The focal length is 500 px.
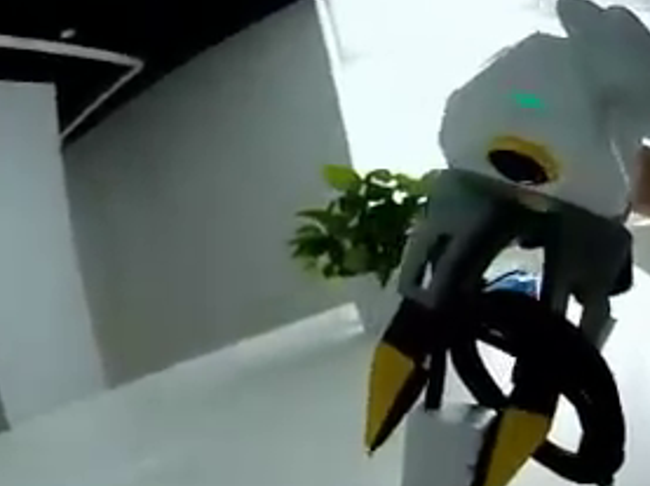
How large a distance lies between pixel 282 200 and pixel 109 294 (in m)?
1.66

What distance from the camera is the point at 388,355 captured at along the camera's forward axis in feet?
0.73

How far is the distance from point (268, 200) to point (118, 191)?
1.31 m

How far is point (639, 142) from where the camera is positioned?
15.7 cm

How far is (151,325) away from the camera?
3344 millimetres

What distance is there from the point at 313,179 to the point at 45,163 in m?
1.88

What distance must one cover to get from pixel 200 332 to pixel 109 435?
8.571ft

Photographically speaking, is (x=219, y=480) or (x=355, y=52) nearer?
(x=219, y=480)

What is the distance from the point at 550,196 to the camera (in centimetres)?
19.2

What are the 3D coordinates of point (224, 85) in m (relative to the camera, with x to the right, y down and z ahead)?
(-0.621, -1.012, 2.983)

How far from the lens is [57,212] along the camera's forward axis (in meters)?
3.06

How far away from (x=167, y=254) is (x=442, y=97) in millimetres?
1991

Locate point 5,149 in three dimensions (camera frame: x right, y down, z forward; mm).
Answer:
(-2073, -750, 2770)

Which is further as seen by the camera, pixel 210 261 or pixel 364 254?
pixel 210 261

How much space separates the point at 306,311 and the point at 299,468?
2438mm

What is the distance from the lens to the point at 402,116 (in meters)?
2.55

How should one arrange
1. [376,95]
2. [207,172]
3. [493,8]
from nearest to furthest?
1. [493,8]
2. [376,95]
3. [207,172]

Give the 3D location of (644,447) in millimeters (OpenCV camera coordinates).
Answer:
(219, 125, 265)

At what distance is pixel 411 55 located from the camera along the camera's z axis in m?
2.50

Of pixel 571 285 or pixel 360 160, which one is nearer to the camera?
pixel 571 285

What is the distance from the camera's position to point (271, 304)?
2901mm

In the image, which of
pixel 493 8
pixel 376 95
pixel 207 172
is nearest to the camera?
pixel 493 8

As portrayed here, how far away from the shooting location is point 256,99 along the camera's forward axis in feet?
9.46
